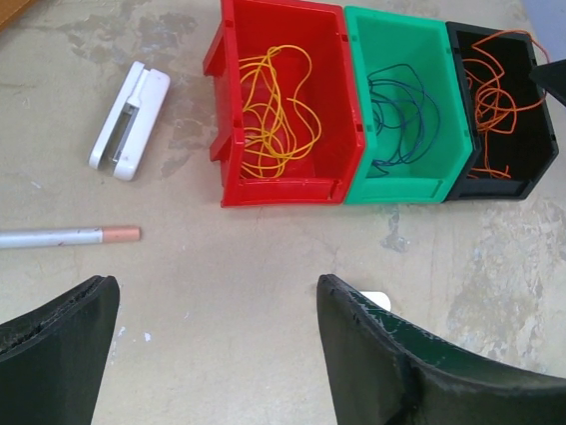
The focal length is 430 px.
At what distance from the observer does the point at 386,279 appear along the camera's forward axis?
0.458 metres

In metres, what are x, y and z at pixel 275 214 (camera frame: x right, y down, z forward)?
(-0.009, 0.002, 0.421)

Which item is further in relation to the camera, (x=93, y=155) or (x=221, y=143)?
(x=221, y=143)

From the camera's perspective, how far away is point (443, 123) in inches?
17.80

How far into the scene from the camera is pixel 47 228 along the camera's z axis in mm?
334

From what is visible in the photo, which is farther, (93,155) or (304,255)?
(304,255)

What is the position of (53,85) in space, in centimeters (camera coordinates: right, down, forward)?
(-20.4, -11.3, 35.9)

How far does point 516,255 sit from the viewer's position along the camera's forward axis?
0.540m

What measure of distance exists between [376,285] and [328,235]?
0.237 feet

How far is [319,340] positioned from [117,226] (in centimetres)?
21.5

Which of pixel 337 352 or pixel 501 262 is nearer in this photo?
pixel 337 352

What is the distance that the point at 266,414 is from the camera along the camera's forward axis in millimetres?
376

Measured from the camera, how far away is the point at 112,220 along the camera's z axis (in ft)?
1.169

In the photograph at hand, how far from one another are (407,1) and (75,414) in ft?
1.955

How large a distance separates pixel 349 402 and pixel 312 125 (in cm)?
35.9

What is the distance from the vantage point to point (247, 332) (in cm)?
38.5

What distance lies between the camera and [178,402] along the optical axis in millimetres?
348

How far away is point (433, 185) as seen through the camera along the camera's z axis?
1.478 ft

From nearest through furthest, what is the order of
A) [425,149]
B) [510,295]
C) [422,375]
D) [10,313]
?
1. [422,375]
2. [10,313]
3. [425,149]
4. [510,295]

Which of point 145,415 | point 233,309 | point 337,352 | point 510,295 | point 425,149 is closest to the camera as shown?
point 337,352

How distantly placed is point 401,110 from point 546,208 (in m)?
0.240

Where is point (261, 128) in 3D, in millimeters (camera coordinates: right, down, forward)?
(-23, -83, 427)

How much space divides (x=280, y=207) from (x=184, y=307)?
0.133 m
